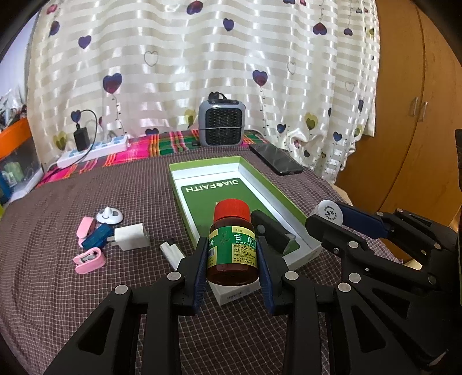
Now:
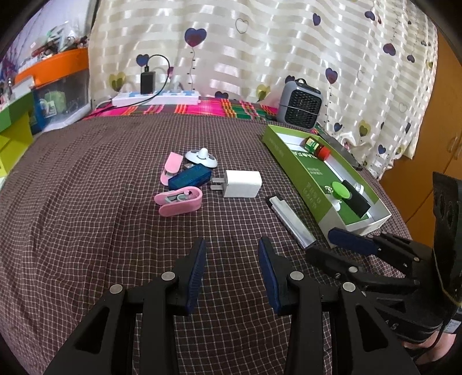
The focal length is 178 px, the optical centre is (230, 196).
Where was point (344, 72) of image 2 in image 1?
[273, 69]
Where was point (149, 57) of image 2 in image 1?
[80, 112]
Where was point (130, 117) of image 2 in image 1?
[69, 179]
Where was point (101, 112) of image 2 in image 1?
[49, 176]
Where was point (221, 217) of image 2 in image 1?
[119, 270]
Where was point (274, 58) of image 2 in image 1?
[193, 79]
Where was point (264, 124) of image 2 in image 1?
[186, 154]
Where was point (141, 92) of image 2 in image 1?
[78, 150]
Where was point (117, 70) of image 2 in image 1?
[57, 131]
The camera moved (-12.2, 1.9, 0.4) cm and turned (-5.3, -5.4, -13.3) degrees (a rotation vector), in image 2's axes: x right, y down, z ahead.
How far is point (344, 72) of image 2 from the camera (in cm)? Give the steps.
Same point in image 1: (273, 69)
Lens distortion: too large to triangulate
Estimated depth: about 43.7 cm
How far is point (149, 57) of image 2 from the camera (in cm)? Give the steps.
Same point in image 1: (80, 112)
Lens distortion: too large to triangulate
Estimated depth: about 37.7 cm
